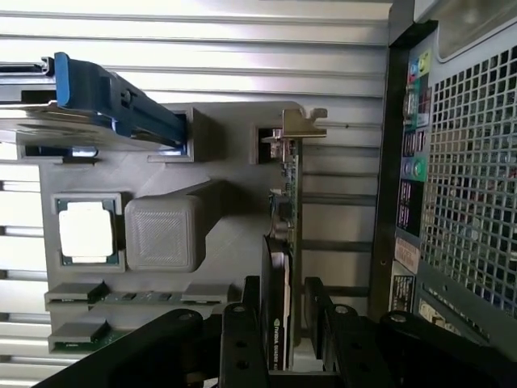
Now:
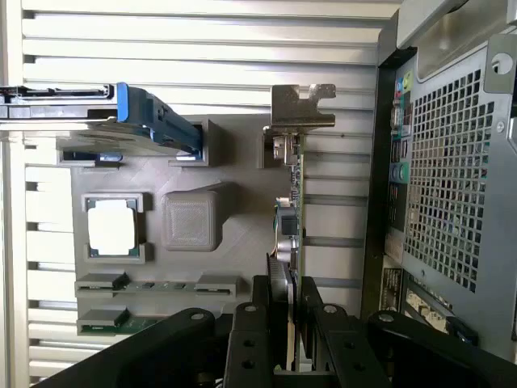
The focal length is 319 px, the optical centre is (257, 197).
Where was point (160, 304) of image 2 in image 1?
[143, 316]
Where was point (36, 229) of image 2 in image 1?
[4, 233]
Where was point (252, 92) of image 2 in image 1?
[245, 77]
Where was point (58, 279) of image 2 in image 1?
[30, 289]
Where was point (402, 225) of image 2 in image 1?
[417, 229]
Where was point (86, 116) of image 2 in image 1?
[20, 100]
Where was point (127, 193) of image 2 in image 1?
[103, 193]
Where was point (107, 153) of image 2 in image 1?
[80, 148]
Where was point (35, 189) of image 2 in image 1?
[2, 188]
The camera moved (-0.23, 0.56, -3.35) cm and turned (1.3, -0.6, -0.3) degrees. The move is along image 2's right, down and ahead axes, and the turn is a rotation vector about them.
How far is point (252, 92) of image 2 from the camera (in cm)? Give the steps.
Same point in image 1: (245, 77)
Lens distortion: small
Without the rotation = (245, 77) rotated by (-1.3, 0.6, 0.3) degrees = (249, 85)
Shift in y = 85 − 92 = -7 px, too small to triangulate
Depth ≈ 29.3 cm
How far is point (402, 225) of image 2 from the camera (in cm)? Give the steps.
Same point in image 1: (417, 229)
Lens distortion: small
Without the rotation = (417, 229) rotated by (-1.3, 0.6, 0.3) degrees = (421, 237)
Shift in x = 421 − 402 = 19 px
Pixels from centre = 421 − 257 = 164 px
Depth = (focal length × move right − pixels from centre × move ahead) ÷ shift = (319 × (-0.23) − 164 × (-3.35)) ÷ 19 = (-73.37 − (-549.4)) ÷ 19 = 476.03 ÷ 19 = 25.1 cm
